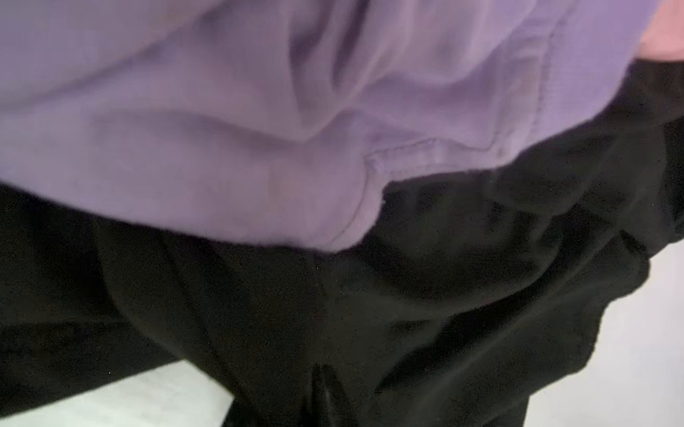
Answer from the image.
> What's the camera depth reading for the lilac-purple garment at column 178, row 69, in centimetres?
~4.2 centimeters
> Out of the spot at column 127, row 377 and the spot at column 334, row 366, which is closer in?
the spot at column 127, row 377
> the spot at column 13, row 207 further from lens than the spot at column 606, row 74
no
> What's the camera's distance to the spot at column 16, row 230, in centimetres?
~5.8 centimeters
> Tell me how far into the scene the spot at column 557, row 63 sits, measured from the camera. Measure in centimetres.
~7.7 centimeters
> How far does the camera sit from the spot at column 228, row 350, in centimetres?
~7.4 centimeters
